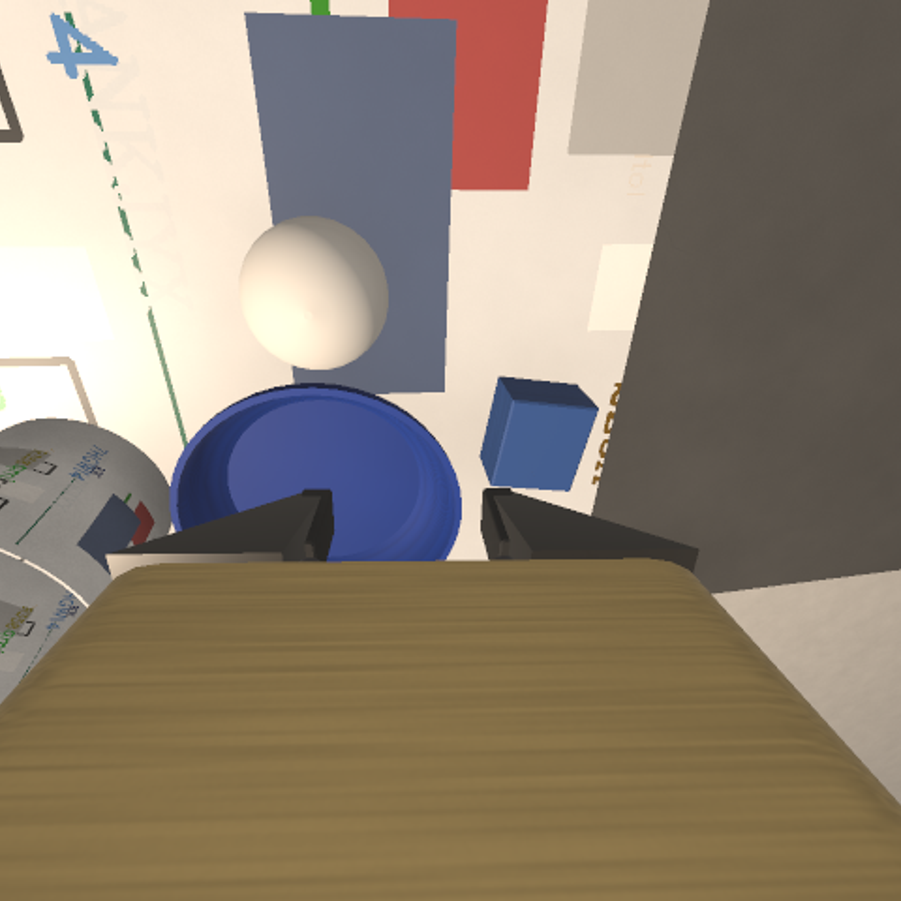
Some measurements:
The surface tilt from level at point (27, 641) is 86 degrees.
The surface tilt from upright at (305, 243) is 39 degrees.
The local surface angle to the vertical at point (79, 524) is 3 degrees.
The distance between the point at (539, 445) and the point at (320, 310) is 4.0 inches.
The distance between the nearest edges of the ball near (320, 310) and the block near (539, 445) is 2.2 inches.
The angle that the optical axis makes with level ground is 59 degrees.
